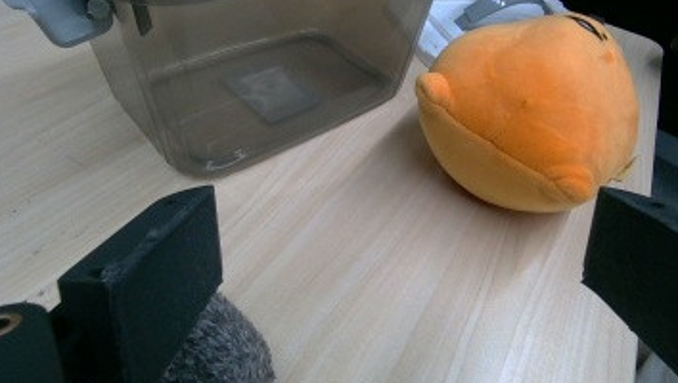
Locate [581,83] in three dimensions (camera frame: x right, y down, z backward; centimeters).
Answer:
(12.7, -5.7, -20.7)

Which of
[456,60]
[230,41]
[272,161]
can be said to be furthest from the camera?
[272,161]

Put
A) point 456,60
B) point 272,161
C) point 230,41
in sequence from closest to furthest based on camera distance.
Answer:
point 230,41
point 456,60
point 272,161

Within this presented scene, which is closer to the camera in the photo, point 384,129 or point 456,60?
point 456,60

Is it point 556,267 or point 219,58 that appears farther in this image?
point 556,267

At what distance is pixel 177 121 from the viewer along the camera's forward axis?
0.734 feet

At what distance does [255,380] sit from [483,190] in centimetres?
16.0

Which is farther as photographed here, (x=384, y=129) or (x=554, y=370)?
(x=384, y=129)

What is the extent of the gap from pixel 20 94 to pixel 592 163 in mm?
369

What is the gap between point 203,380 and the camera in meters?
0.162

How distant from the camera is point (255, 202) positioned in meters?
0.255

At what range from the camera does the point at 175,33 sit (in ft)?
0.594

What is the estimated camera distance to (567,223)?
0.264 m

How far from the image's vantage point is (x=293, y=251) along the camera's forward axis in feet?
0.766

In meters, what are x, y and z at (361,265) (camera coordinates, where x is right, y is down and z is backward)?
(0.012, 0.041, -0.232)

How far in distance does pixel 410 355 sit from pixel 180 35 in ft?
0.591

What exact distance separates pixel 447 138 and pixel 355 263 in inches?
3.43

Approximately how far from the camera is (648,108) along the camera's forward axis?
14.48 inches

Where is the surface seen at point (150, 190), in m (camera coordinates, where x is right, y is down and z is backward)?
(-0.111, -0.001, -0.254)

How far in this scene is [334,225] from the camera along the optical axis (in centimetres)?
24.8

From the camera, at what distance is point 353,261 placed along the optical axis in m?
0.232

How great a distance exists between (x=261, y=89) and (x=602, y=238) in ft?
0.624

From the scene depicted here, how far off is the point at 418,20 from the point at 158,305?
271mm
